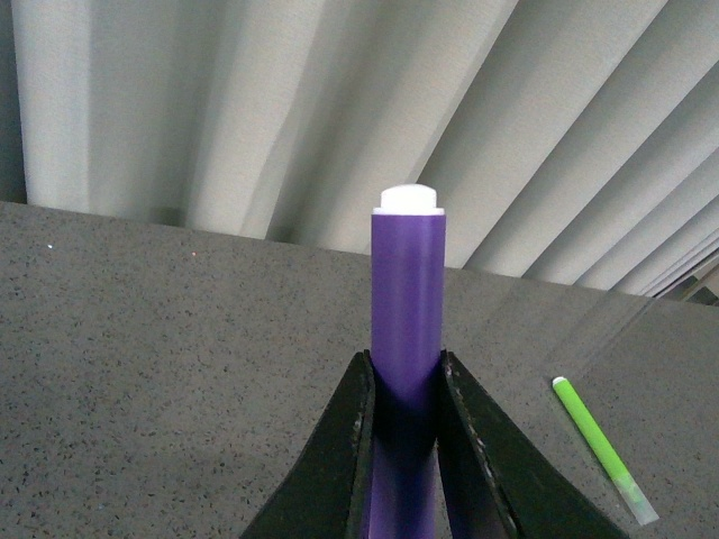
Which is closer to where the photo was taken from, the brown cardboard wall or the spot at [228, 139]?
can't see any brown cardboard wall

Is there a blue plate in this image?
no

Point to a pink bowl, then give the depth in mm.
not in view

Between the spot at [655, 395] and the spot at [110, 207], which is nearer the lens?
spot at [110, 207]

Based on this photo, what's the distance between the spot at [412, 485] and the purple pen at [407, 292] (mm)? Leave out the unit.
39

